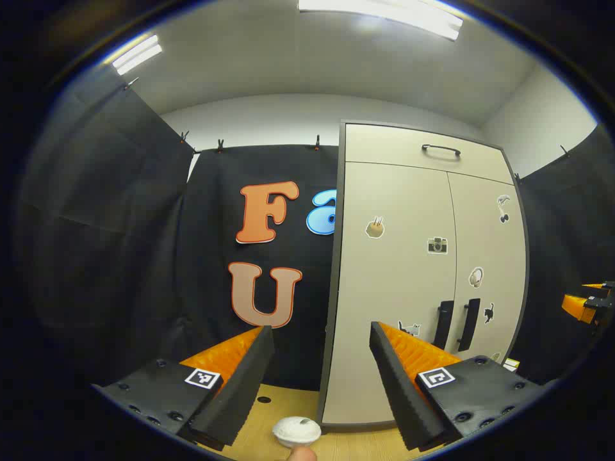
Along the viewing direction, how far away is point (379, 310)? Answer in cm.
Roughly 36.7 centimetres.
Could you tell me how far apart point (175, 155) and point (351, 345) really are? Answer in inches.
Roughly 42.2 inches.
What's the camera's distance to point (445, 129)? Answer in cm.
Roughly 141.3 centimetres.
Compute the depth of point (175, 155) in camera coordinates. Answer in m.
Roughly 0.766 metres.
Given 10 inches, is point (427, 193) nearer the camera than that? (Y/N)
N.
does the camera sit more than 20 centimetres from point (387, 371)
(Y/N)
N.
